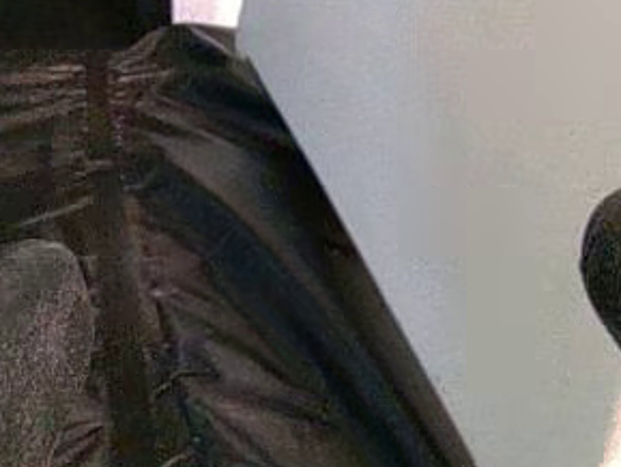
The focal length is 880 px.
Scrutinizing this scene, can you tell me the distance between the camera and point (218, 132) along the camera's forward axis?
1.598ft

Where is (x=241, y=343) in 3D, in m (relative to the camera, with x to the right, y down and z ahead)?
(-0.023, 0.038, 0.306)

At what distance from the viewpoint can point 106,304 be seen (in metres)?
0.326

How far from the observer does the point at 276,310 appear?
0.326 m

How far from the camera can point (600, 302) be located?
10.4 centimetres

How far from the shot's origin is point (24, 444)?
0.083m

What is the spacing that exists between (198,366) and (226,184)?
0.490ft

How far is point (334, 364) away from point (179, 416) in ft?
0.187

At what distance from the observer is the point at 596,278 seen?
10.3 cm

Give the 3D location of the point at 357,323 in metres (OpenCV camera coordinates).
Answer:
(0.017, 0.032, 0.317)

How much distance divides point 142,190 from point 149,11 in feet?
1.276

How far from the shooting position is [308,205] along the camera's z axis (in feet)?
1.328

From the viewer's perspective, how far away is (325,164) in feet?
1.273

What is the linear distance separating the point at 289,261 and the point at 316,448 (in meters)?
0.110

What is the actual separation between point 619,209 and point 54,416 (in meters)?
0.066

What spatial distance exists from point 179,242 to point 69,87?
9.13 inches

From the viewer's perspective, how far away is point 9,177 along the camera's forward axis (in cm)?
43.5

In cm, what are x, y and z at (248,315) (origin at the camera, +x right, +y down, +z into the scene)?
(-2.2, 2.9, 32.2)
